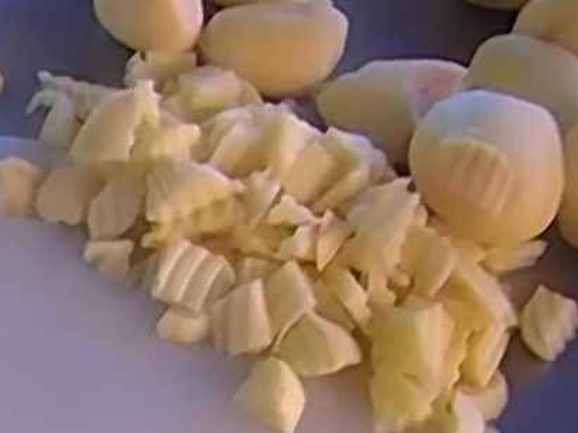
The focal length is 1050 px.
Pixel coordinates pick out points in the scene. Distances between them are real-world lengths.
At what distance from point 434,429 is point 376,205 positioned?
88 mm

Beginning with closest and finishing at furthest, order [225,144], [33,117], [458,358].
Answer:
[458,358] → [225,144] → [33,117]

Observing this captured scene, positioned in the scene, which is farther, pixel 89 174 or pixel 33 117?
pixel 33 117

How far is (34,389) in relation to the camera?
0.386 m

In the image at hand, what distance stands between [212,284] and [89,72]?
151 millimetres

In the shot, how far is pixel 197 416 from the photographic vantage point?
380mm

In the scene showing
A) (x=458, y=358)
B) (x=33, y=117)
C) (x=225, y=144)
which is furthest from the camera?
(x=33, y=117)

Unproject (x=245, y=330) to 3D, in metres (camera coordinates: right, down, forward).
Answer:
(-0.016, 0.042, 0.391)

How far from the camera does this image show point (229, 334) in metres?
0.393

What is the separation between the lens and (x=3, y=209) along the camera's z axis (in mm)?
429

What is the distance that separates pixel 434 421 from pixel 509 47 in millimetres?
200

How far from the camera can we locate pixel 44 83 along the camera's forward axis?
49.0cm

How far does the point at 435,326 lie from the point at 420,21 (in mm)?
246

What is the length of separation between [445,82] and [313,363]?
156 mm

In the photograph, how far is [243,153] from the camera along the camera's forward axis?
42.3cm

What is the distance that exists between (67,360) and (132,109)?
0.102 metres

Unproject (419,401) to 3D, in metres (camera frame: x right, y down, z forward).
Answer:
(0.046, 0.066, 0.378)

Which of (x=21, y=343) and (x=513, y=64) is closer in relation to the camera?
(x=21, y=343)

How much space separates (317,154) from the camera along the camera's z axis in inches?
16.75

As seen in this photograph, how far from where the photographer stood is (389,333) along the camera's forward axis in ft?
1.270

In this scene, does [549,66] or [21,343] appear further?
[549,66]

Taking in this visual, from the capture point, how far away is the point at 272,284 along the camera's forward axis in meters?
0.401

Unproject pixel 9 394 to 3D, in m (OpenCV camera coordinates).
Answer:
(-0.103, 0.065, 0.386)
